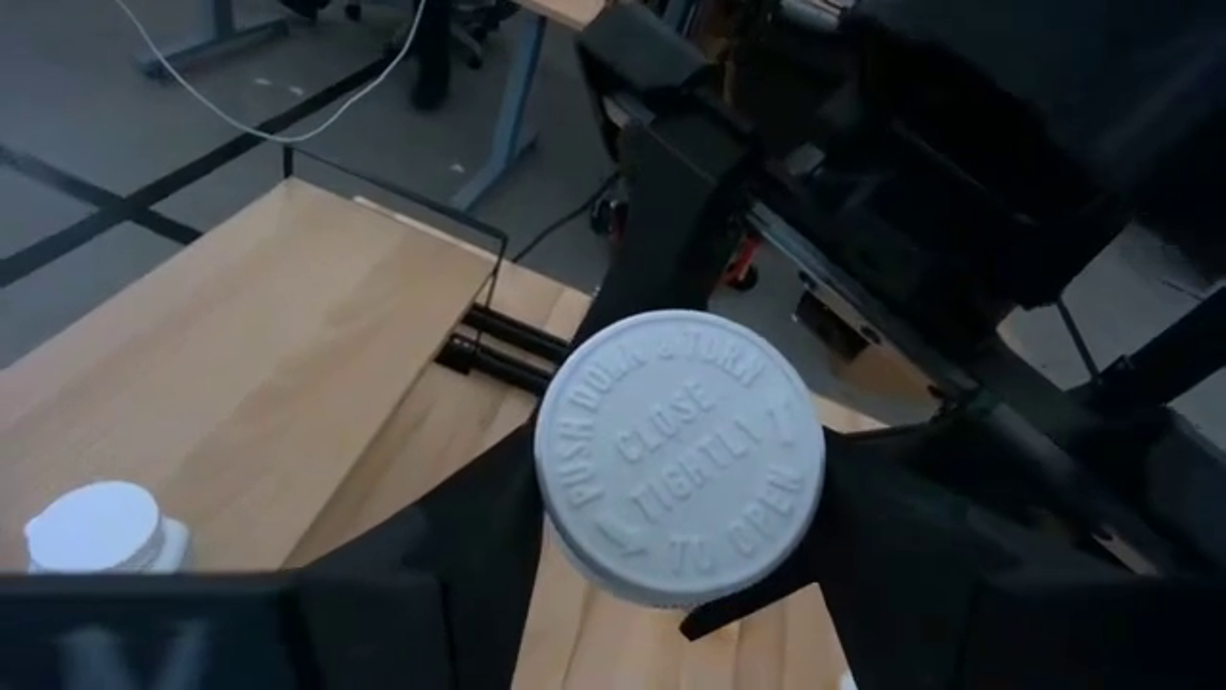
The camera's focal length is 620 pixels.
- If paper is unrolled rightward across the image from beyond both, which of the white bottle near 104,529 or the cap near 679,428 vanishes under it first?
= the white bottle
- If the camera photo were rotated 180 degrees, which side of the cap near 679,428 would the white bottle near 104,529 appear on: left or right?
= right
